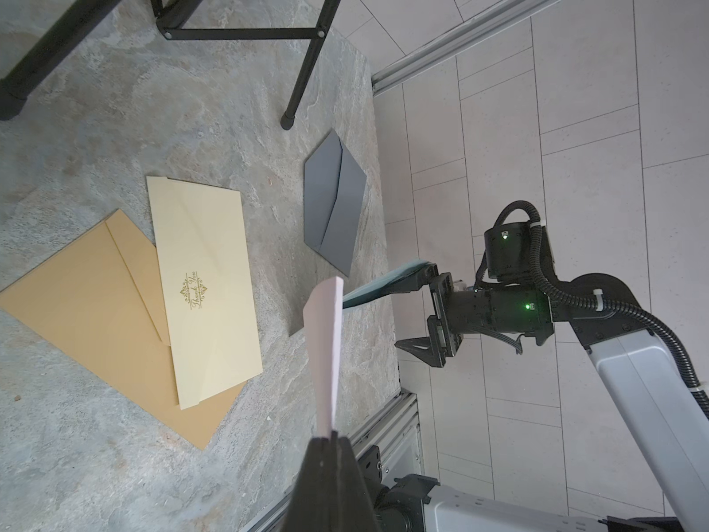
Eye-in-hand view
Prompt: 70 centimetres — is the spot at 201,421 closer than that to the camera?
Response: yes

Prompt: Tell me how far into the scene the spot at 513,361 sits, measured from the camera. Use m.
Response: about 0.65 metres

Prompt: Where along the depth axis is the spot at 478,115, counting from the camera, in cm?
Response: about 66 centimetres

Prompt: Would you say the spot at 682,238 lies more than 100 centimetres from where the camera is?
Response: no

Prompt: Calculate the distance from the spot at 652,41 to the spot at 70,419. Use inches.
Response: about 35 inches

